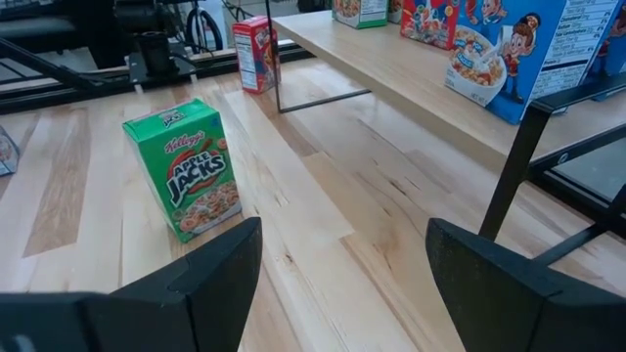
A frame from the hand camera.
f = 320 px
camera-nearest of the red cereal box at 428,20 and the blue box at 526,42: the blue box
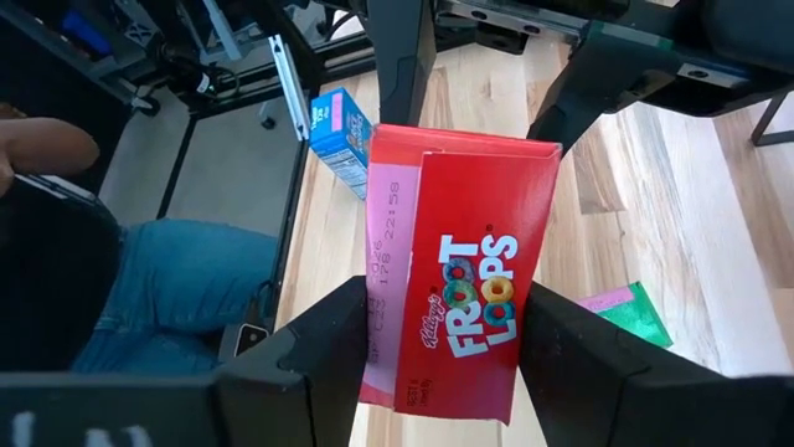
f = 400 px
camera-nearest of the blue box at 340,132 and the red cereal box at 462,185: the red cereal box
